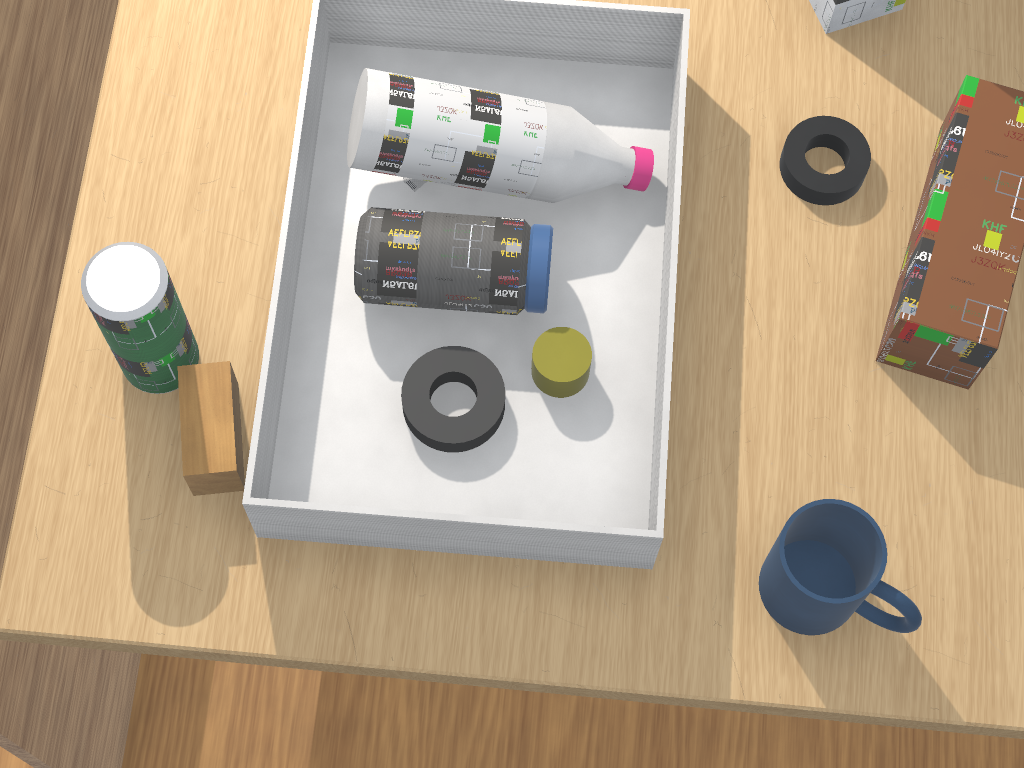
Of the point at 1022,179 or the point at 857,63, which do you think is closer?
the point at 1022,179

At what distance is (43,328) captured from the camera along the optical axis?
1.497 meters

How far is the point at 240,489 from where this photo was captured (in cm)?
116.0

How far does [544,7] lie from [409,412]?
300 mm

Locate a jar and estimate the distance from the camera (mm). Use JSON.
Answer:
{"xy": [452, 261], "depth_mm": 1153}

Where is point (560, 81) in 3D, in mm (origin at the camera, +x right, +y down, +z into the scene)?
(35, -220, 1274)

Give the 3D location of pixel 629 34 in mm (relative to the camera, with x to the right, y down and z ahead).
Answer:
(83, -247, 1242)

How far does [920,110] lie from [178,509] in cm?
59.9

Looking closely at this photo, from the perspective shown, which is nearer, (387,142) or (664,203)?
(387,142)

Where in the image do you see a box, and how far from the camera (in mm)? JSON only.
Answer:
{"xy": [962, 241], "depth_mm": 1153}

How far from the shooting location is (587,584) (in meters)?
1.144

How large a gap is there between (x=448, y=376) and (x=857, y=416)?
278mm

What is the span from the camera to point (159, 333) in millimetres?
1099

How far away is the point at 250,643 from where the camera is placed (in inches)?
44.36

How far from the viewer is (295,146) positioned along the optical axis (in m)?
1.171

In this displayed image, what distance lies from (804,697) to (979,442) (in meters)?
0.215

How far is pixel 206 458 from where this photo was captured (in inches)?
44.31

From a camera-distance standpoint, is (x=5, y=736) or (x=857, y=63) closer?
(x=857, y=63)

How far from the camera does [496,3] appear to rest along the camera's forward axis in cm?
121.8
